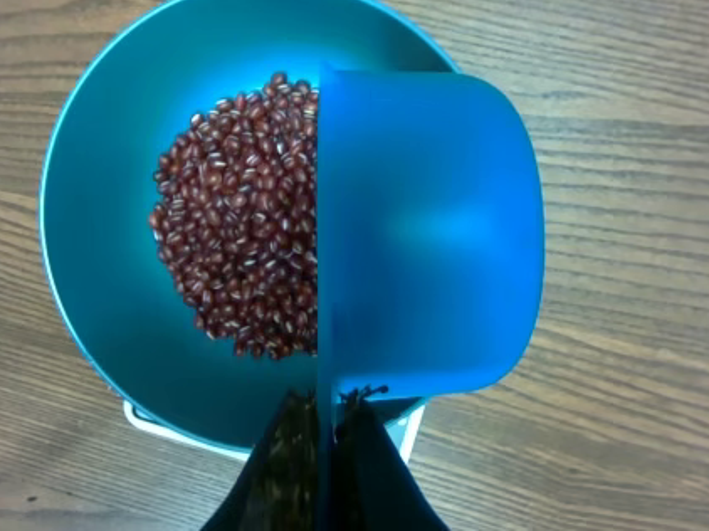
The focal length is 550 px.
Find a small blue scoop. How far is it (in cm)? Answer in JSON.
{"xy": [429, 168], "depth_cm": 9.5}
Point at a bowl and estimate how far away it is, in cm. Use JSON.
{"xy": [249, 27], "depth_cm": 21.3}
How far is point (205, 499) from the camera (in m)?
0.305
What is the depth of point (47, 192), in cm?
19.6
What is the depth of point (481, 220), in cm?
9.5
